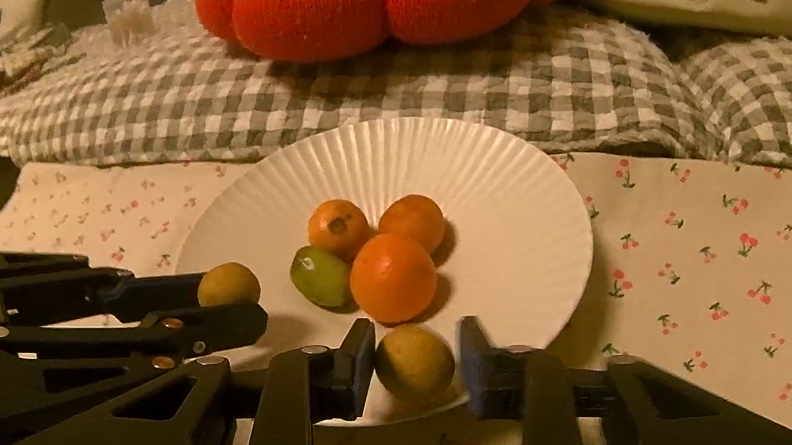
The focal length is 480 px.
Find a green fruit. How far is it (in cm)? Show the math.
Pixel: (318, 273)
Opposite edges: (312, 301), (331, 253)
Span in the image = √((331 - 312)² + (301 - 253)²) = 52 px
Real span ≈ 2.7 cm
Distance = focal length · real span / span in the image = 480 · 2.7 / 52 = 24.9 cm
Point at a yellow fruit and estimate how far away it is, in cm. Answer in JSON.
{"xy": [230, 281], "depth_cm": 18.4}
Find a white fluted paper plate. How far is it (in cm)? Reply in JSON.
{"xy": [520, 256], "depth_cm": 22.9}
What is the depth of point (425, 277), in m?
0.22
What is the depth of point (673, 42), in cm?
44.1
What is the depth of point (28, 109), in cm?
46.2
